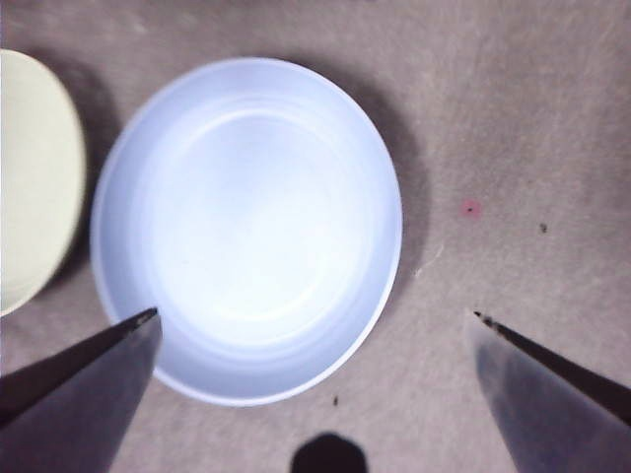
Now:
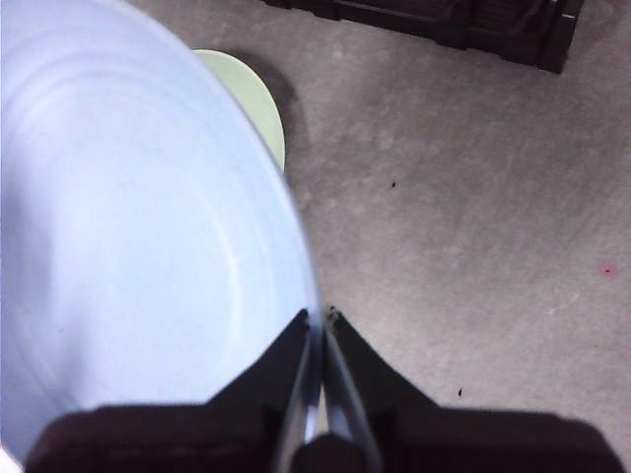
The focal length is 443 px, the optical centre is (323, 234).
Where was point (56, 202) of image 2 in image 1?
out of view
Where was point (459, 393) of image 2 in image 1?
[336, 402]
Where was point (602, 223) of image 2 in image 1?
[452, 155]
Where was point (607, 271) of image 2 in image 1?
[470, 210]
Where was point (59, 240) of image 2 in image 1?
out of view
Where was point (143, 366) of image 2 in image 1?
out of view
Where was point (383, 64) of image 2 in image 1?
[188, 29]
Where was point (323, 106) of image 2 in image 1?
[132, 90]
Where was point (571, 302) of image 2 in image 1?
[438, 256]
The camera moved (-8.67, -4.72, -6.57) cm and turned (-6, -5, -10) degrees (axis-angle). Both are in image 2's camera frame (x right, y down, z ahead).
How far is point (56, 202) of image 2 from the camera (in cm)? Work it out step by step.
In image 1: out of view, so can't triangulate
Depth by eye ≈ 19.2 cm
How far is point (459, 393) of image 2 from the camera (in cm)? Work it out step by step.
In image 1: (336, 402)
Lens distortion: small
With the camera's turn undone = (336, 402) rotated by (6, 5, 10) degrees = (349, 354)
Disparity in x = 349 − 459 = -110 px
Pixels from centre = 349 − 323 = 26 px
Depth = (focal length × move right − pixels from centre × move ahead) / disparity = (443 × (-8.67) − 26 × (-6.57)) / (-110) = (-3840.81 − (-170.82)) / (-110) = -3669.99 / (-110) = 33.4 cm
